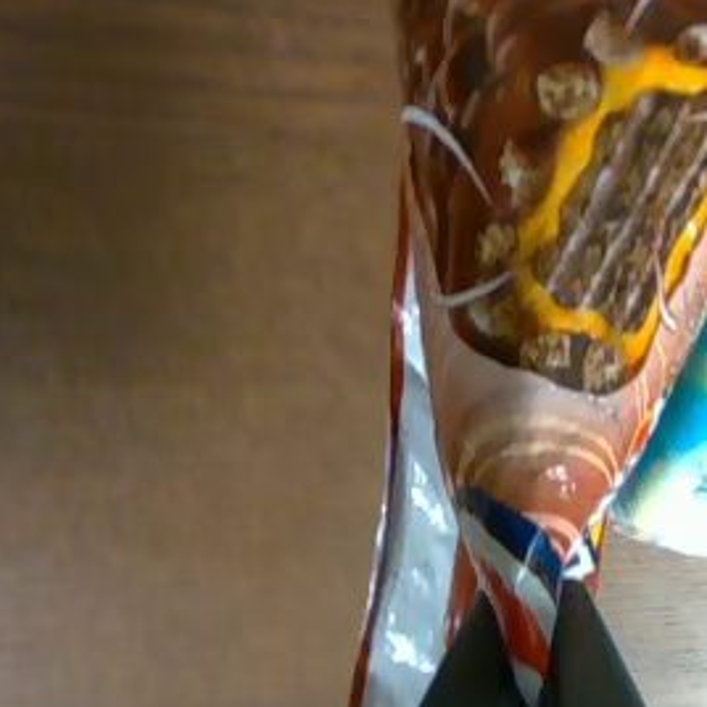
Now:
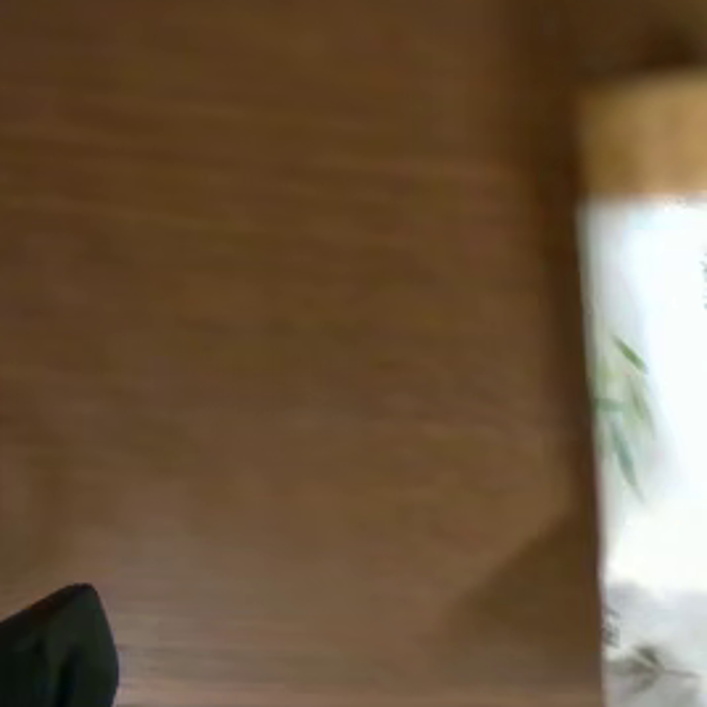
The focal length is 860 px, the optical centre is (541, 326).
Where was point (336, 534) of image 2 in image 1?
out of view
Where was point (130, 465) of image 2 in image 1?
out of view
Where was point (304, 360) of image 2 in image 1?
out of view
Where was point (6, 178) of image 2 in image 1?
out of view
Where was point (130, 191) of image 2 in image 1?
out of view
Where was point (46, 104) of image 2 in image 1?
out of view
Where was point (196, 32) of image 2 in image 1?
out of view
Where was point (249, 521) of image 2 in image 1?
out of view
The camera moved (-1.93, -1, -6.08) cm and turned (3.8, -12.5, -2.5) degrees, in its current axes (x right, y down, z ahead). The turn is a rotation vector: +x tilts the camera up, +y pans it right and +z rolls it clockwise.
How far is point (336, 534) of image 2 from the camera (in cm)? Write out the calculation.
In image 1: out of view, so can't triangulate
Depth ≈ 25.5 cm
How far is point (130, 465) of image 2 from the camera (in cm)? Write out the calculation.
In image 1: out of view, so can't triangulate
Depth ≈ 25.3 cm
